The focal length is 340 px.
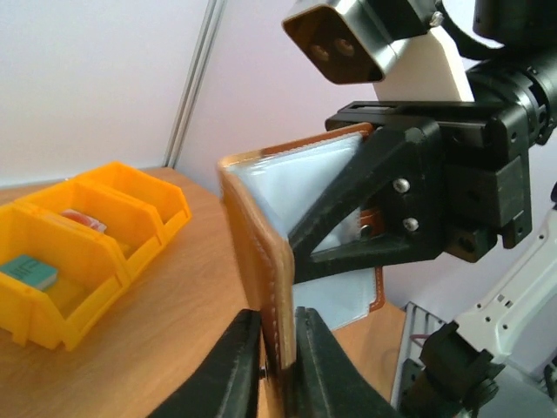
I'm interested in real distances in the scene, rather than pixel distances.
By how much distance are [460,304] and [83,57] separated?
0.903m

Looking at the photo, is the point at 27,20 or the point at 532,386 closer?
the point at 27,20

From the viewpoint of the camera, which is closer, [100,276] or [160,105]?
[100,276]

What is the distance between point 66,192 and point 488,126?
1.880 ft

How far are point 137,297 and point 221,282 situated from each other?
14.5 cm

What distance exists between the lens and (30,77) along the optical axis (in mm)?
561

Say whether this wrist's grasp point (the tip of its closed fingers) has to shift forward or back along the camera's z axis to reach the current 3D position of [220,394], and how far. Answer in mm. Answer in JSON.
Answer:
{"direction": "back", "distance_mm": 41}

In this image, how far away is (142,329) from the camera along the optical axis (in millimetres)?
437

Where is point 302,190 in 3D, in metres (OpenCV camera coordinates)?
(0.011, -0.007, 0.146)

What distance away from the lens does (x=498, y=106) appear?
128 mm

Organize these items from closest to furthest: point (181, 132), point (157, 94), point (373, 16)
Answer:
point (373, 16) → point (157, 94) → point (181, 132)

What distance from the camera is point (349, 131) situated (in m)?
0.156

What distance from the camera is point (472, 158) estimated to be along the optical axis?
0.140 meters

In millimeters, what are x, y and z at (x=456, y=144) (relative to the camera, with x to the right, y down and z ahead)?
(76, -26, 142)

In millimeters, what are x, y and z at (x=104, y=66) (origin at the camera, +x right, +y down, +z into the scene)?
(-337, -274, 663)

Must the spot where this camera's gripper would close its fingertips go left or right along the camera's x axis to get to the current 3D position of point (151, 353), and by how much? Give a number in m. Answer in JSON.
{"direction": "left", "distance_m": 0.152}

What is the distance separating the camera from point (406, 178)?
144 millimetres

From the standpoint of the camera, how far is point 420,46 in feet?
0.458

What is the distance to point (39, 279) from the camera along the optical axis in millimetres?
420

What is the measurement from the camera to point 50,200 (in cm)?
49.8

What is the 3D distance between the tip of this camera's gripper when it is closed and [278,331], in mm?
20

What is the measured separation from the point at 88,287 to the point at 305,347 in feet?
1.545

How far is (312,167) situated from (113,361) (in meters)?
0.367

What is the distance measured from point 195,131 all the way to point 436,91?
836mm

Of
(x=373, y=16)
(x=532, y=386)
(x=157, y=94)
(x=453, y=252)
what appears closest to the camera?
(x=373, y=16)

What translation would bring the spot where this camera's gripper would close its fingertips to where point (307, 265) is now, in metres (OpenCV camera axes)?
(0.013, -0.009, 0.052)

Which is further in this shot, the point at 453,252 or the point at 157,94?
the point at 157,94
